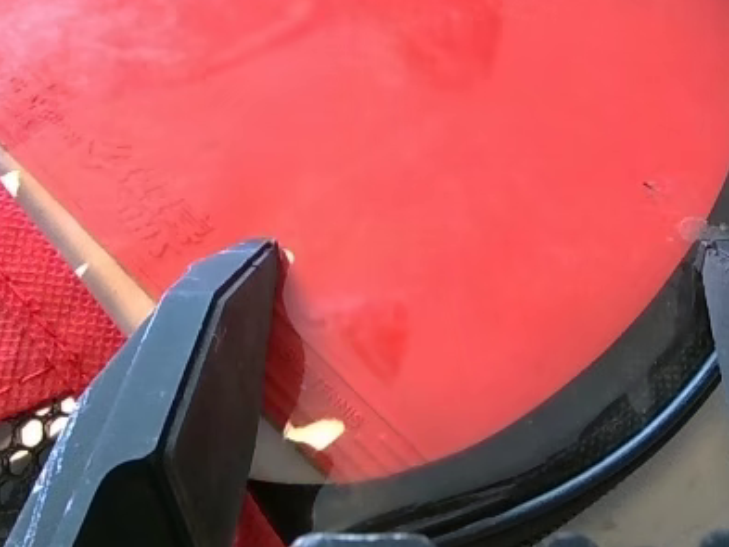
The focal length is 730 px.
How far away from the viewer does point 303,419 sit? No need to be exact.
The camera is 115 millimeters from point 303,419.
How far back from the lens is point 477,366? No need to be exact.
That's 114 millimeters.
what's the gap in depth from point 166,457 to point 52,241
No need to be exact.
48 millimeters, approximately.
